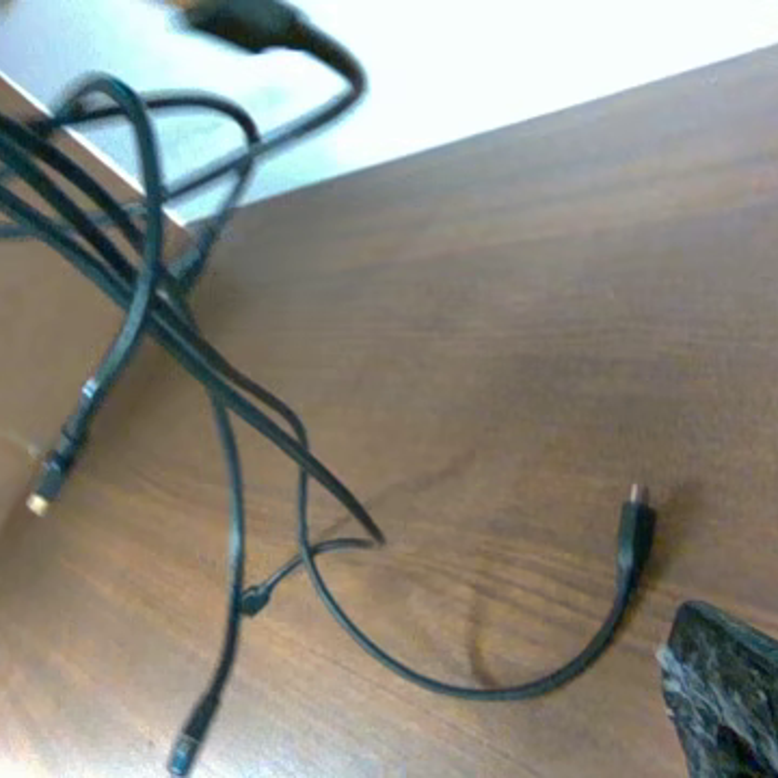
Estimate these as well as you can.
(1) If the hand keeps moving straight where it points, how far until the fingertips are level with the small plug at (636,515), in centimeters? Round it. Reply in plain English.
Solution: To be level with the small plug at (636,515), the gripper must still advance 22cm.
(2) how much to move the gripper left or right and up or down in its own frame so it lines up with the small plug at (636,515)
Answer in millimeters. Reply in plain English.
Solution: To center the small plug at (636,515) on the tool axis, the gripper moves 153mm to the right and 135mm down.
